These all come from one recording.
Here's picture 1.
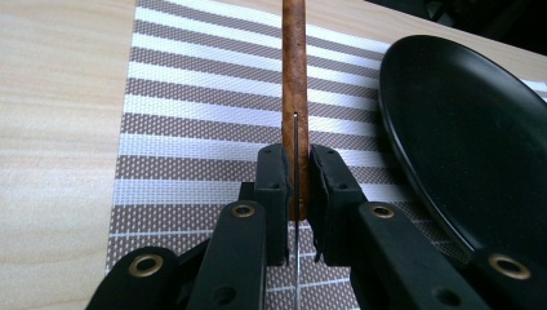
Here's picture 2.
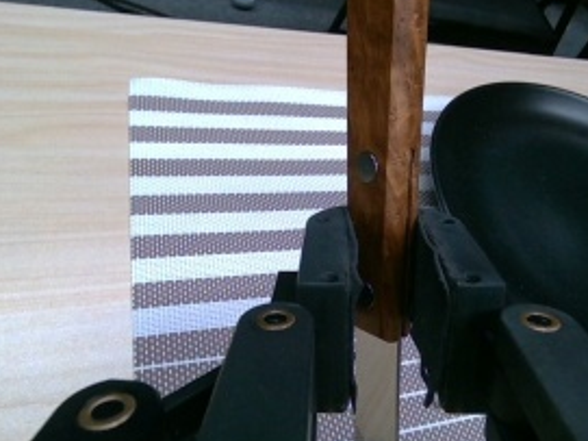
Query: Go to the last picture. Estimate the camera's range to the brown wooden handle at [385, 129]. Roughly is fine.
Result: About 9 centimetres.
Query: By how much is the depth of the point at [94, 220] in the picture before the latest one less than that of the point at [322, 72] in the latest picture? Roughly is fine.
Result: 20 centimetres.
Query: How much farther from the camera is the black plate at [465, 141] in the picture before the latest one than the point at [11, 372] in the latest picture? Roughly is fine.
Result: 4 centimetres.
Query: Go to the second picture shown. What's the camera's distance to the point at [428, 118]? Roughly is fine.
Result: About 30 centimetres.
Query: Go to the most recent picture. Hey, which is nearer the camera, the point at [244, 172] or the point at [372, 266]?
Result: The point at [372, 266].
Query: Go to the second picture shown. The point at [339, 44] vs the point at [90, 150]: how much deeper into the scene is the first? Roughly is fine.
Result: About 10 centimetres.
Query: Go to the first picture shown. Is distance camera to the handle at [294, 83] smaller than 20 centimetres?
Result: Yes.
